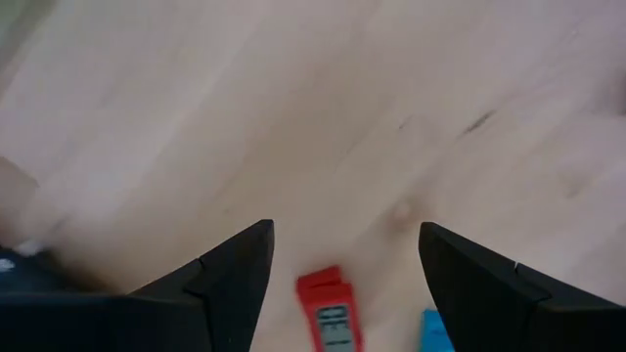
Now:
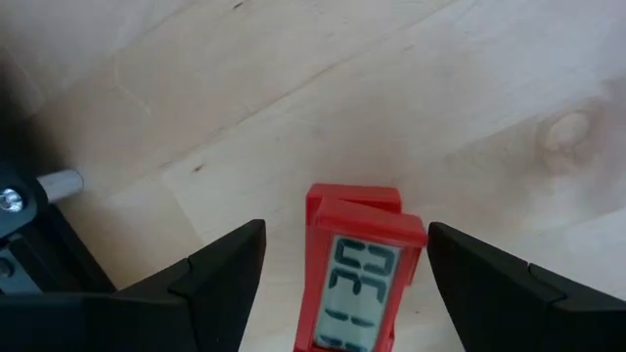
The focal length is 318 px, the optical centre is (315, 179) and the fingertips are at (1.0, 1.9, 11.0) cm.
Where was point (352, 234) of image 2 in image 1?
[322, 304]
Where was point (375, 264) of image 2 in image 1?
[337, 313]
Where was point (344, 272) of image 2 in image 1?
[325, 322]
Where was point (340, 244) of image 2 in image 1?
[319, 311]
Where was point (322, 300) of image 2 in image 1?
[321, 341]
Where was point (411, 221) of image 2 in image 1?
[347, 286]
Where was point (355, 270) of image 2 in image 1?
[329, 319]
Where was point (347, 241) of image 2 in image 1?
[321, 308]
